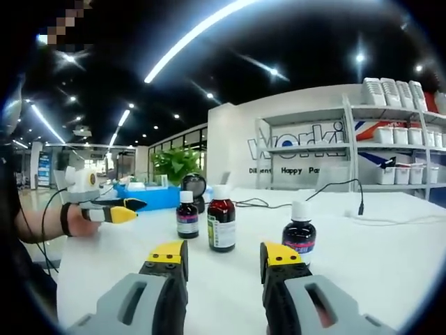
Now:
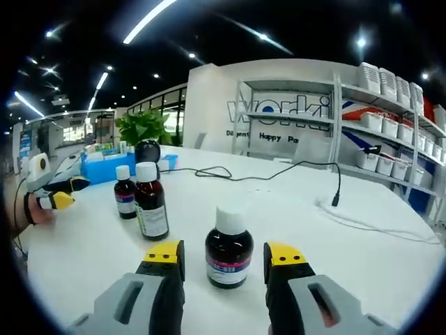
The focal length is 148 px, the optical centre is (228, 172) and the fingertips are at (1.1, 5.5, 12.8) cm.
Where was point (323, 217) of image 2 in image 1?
[353, 224]
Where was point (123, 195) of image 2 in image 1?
[187, 216]
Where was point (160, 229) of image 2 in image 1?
[232, 241]
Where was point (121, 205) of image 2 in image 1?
[183, 225]
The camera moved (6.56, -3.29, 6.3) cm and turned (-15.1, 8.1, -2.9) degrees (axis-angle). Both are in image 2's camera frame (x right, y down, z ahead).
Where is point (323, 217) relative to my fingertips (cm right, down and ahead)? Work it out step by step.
In image 1: (353, 224)
Lens distortion: too large to triangulate
Depth by eye ~ 27.4 cm
Right of the camera ~ 21.3 cm
Down from the camera ~ 10.1 cm
Offset = (right, down, depth) - fingertips = (21.3, 10.1, 27.4) - (1.1, 5.5, 12.8) = (20.2, 4.6, 14.6) cm
Between the fingers? no
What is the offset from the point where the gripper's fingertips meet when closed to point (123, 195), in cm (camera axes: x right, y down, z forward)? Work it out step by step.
In image 1: (187, 216)
Lens distortion: too large to triangulate
Depth by eye ~ 21.6 cm
Right of the camera ~ -19.0 cm
Down from the camera ~ 4.2 cm
Offset = (right, down, depth) - fingertips = (-19.0, 4.2, 21.6) - (1.1, 5.5, 12.8) = (-20.1, -1.3, 8.8) cm
Between the fingers? no
